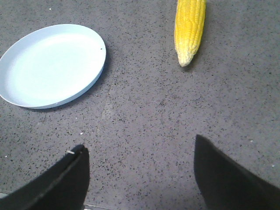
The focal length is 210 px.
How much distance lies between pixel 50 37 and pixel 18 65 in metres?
0.081

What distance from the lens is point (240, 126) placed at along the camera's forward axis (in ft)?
0.930

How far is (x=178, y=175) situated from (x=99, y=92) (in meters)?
0.169

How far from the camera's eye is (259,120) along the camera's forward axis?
28.5 cm

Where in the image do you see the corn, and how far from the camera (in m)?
(189, 27), 0.343 m

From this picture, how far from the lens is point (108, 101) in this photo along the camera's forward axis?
32.6cm

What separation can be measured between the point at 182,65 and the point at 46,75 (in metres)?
0.225

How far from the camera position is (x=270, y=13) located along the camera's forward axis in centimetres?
40.3

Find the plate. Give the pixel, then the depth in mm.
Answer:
(53, 64), 378 mm

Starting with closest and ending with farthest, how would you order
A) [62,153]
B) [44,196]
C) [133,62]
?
[44,196] < [62,153] < [133,62]

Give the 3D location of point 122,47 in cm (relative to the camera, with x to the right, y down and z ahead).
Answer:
(-3.0, -9.4, 39.1)

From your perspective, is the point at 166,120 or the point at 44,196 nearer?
the point at 44,196

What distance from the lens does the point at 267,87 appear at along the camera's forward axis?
313mm

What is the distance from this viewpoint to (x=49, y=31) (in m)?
0.411

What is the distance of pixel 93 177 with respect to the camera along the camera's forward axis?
0.264 meters

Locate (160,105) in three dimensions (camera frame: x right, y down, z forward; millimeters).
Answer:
(32, 8, 313)

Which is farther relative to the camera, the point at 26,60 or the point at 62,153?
the point at 26,60

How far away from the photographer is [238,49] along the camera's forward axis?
360 mm

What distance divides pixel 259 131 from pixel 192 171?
10.2 cm
